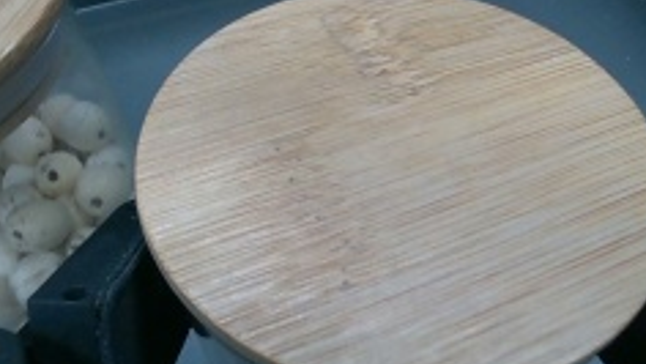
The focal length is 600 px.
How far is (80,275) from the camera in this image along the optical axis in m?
0.07

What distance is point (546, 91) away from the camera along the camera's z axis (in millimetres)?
68

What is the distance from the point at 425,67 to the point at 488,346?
0.112ft

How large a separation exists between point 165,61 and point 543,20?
0.14 meters

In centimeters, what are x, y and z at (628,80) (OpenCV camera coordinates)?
(10.3, -3.4, 19.8)

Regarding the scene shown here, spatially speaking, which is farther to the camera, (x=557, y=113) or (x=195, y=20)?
(x=195, y=20)

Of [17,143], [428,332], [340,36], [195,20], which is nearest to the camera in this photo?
[428,332]

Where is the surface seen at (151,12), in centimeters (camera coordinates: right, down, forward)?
(-6.3, -6.3, 22.2)

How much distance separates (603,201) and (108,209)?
0.08m

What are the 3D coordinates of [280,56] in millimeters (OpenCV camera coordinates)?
(-5, -15, 71)

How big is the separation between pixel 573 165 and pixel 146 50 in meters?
0.18

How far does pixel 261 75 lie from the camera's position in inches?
2.70

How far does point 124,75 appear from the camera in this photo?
0.20 metres

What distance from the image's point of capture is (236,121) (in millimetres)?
64

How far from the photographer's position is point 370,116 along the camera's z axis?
0.213 ft

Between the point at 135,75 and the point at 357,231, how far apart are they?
168 millimetres

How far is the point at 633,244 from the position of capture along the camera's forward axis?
56mm

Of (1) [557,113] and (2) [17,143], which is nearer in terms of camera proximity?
(1) [557,113]

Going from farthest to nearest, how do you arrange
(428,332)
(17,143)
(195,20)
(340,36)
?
1. (195,20)
2. (17,143)
3. (340,36)
4. (428,332)

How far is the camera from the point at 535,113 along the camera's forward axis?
66mm

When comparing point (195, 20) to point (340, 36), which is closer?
point (340, 36)

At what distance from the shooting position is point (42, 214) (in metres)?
0.10

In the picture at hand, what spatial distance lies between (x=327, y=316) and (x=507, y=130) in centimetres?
2.9
